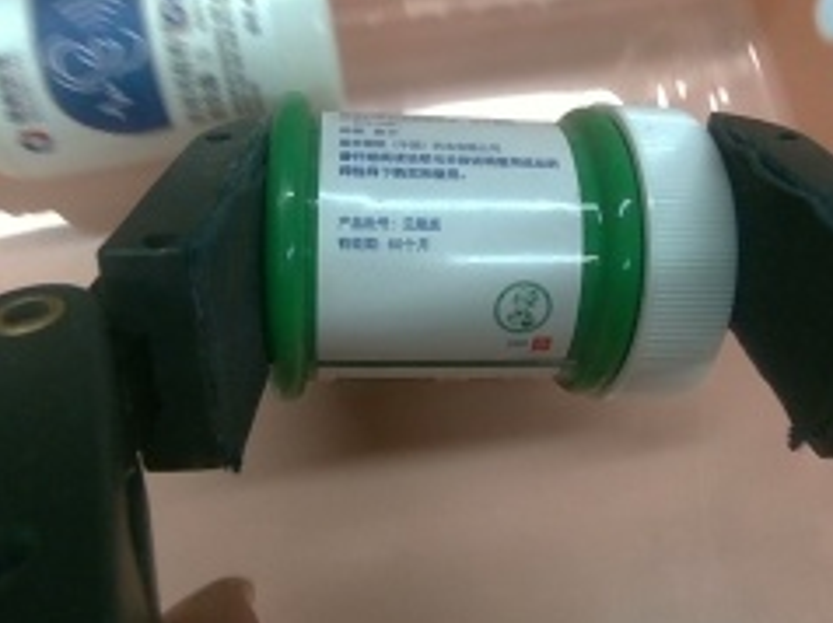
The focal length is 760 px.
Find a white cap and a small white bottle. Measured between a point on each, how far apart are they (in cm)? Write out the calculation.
White cap: at (680, 159), depth ≈ 9.6 cm
Small white bottle: at (54, 75), depth ≈ 9.5 cm
Offset across the image ≈ 8.0 cm
Depth offset = 9.6 - 9.5 = 0.1 cm
Straight-line distance = √(offset across the image² + depth offset²) = √(8.0² + 0.1²) = 8.0 cm
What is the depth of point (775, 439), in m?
0.12
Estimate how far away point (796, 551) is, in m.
0.12
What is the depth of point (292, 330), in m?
0.09
